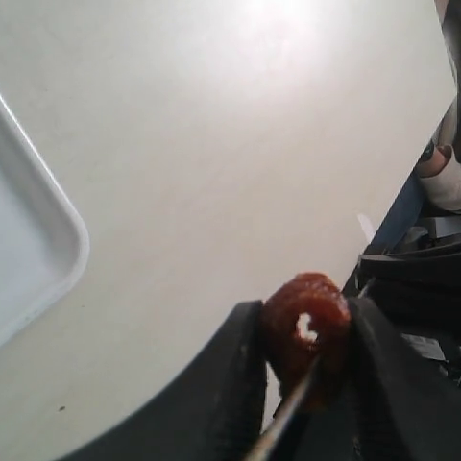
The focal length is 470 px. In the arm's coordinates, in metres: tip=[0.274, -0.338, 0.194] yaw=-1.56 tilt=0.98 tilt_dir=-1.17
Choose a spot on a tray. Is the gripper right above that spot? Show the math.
Tray: pixel (39, 234)
Where the gripper would land: left of the image
Gap right in the image ≈ 0.034 m
Gap up in the image ≈ 0.012 m
Image right, in the arm's axes = (cos(yaw), sin(yaw)) = (cos(-1.56), sin(-1.56)) = (0.011, -1.000)
Image up, in the arm's axes = (-sin(yaw), cos(yaw)) = (1.000, 0.011)
Move = gap right × image right + gap up × image up = 0.034 × (0.011, -1.000) + 0.012 × (1.000, 0.011) = (0.012, -0.034) m
Goal = tip + move = (0.274, -0.338) + (0.012, -0.034) = (0.286, -0.372) m
Length of the move = √(0.012² + (-0.034)²) = 0.036 m
Lined up (within 0.02 m)? 0.036 ≥ 0.02, so no
